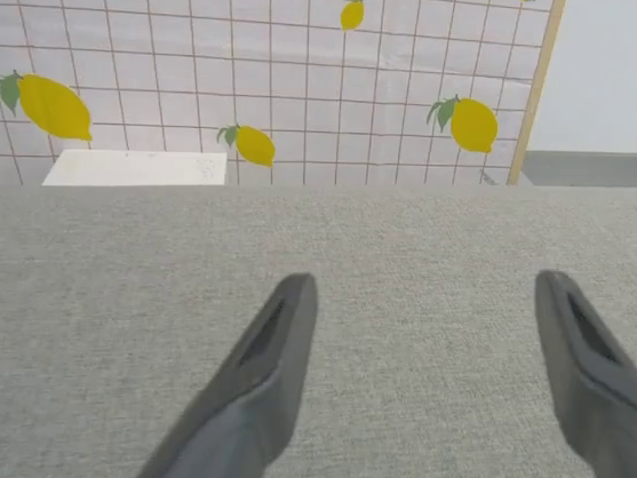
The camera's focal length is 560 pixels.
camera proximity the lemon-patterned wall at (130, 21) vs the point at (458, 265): The point at (458, 265).
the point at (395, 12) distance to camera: 72 centimeters.
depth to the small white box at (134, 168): 77 centimeters.
